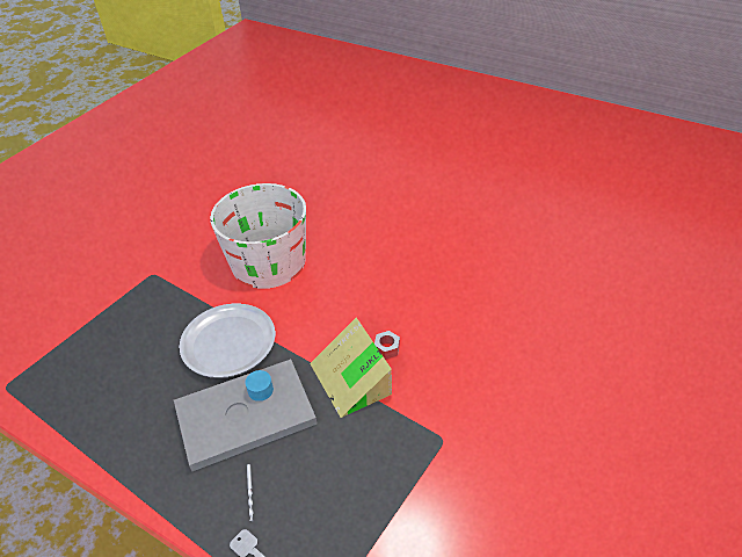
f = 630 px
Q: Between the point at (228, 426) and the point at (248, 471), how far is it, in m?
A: 0.063
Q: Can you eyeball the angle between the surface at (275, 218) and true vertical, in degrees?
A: 7
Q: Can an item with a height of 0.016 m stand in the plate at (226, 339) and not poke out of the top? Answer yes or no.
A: no
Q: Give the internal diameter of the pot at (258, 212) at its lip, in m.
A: 0.132
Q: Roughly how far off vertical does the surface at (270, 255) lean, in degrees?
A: 6
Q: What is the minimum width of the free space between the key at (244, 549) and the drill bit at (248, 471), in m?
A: 0.010
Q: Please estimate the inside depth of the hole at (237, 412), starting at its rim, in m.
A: 0.004
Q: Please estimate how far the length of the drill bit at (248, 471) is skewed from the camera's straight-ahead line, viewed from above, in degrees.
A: 9
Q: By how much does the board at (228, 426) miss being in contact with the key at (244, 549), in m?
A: 0.094
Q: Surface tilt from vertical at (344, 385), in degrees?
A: 54
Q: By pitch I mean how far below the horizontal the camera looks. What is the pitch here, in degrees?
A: 45
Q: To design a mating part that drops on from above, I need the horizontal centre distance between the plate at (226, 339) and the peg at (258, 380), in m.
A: 0.106
